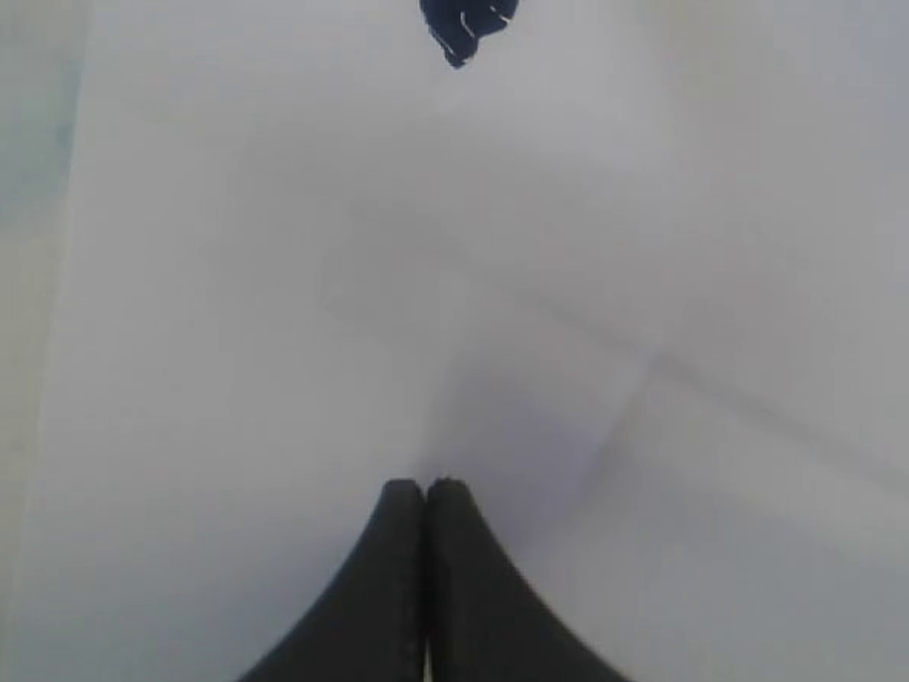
lateral offset of the white paper near x=362, y=265 from the gripper fingers?
=> 1.1 cm left
Approach-axis distance from fingertips to the white paper near x=362, y=265, please.
=> 3.7 cm
To aim at the white paper near x=362, y=265, must I shift up or down in what my camera sees?
=> Up
